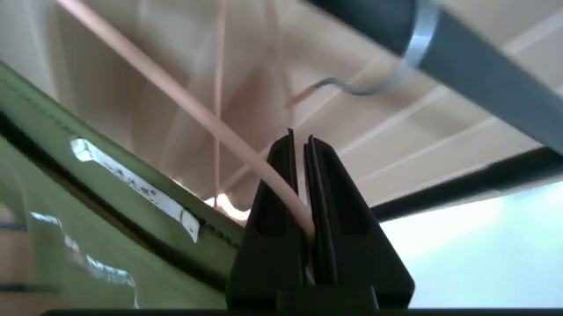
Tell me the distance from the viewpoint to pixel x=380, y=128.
About 60.0 cm.
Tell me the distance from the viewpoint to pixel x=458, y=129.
About 58.7 cm.
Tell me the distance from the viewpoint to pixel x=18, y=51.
About 47.4 cm.
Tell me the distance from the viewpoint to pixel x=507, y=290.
About 82.4 cm.
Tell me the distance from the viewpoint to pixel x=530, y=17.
About 34.3 cm.
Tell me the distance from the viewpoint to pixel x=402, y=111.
About 54.4 cm.
